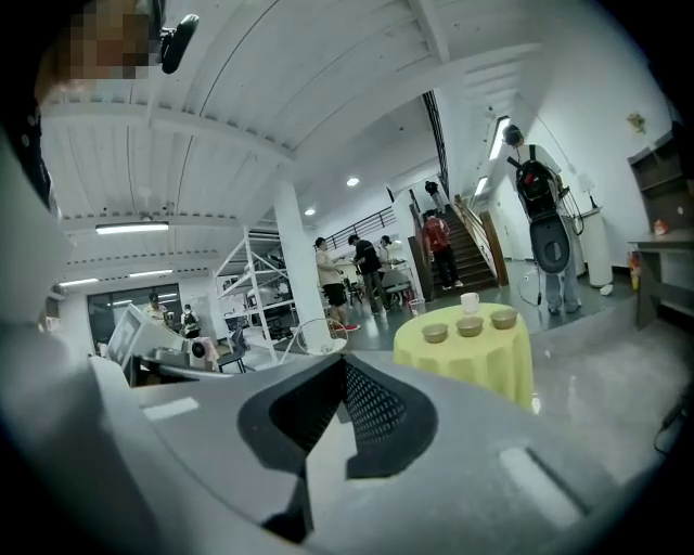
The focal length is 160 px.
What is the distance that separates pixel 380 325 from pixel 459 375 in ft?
6.910

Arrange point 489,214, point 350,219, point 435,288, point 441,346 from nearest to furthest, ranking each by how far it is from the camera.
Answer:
point 441,346 < point 489,214 < point 435,288 < point 350,219

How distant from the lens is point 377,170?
21.440ft

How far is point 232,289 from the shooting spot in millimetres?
2264

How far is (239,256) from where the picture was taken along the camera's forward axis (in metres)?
2.132

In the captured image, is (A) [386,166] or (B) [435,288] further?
(A) [386,166]

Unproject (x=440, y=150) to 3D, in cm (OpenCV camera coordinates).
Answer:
(263.8, -331.8, 344.0)

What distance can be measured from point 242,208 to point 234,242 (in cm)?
152.5

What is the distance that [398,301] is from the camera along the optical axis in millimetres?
3427

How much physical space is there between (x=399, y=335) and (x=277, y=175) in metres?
2.462

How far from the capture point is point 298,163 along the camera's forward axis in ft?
6.066

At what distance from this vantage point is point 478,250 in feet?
9.754

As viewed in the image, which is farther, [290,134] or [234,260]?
[234,260]

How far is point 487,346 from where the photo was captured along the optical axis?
0.414 m

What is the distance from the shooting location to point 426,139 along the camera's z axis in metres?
5.098

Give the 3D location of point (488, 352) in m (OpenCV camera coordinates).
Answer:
(0.454, 0.251, 0.384)

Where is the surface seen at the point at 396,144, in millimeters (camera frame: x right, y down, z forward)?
(2156, -5201, 5503)

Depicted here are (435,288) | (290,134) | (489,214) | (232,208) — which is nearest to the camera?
(290,134)

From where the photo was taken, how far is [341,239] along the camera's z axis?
8.259 meters

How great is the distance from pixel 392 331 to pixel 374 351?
586 millimetres

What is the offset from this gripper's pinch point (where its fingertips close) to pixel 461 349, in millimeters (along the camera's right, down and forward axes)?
(413, 212, 356)

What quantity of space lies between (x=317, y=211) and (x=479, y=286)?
799.6cm

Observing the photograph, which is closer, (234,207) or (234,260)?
(234,260)

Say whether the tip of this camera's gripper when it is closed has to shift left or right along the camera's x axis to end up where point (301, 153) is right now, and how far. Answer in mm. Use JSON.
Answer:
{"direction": "left", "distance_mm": 512}

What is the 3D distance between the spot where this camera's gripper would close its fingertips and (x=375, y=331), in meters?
2.359

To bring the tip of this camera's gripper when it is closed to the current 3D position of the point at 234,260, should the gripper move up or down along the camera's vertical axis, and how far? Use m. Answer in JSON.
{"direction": "up", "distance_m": 0.234}

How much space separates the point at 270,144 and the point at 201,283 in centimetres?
525.3
